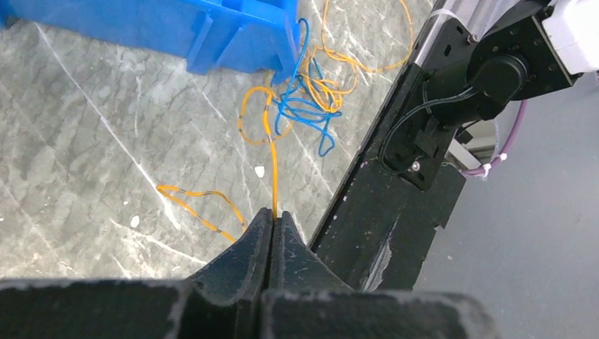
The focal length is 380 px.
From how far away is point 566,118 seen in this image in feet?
1.729

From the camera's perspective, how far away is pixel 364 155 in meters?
0.373

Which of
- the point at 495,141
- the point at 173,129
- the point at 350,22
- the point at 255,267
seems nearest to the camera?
the point at 255,267

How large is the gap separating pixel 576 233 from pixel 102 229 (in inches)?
22.76

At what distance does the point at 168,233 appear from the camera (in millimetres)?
286

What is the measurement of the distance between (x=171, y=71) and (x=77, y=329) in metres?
0.294

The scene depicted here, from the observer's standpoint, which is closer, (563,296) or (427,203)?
(427,203)

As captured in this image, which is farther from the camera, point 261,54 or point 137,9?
point 261,54

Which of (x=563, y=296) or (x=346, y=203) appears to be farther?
(x=563, y=296)

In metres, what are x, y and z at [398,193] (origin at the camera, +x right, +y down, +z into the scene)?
(0.100, 0.024, 0.382)

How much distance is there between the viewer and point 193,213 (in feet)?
0.969

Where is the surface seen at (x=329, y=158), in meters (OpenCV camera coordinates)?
(0.028, -0.011, 0.354)

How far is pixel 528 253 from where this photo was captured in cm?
46.4

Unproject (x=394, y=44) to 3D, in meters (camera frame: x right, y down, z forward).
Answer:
(0.101, -0.133, 0.403)

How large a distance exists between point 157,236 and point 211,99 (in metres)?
0.117

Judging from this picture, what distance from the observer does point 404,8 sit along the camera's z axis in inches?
16.33

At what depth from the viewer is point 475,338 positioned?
32 mm

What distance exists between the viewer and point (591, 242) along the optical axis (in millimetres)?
528

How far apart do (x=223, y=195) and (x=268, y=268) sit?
0.224 meters

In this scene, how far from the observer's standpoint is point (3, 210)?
24.1 centimetres

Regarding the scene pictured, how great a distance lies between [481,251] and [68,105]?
0.429 m

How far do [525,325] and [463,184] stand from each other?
0.636 feet

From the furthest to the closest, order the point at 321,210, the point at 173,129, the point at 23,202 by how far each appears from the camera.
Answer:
the point at 321,210 > the point at 173,129 > the point at 23,202
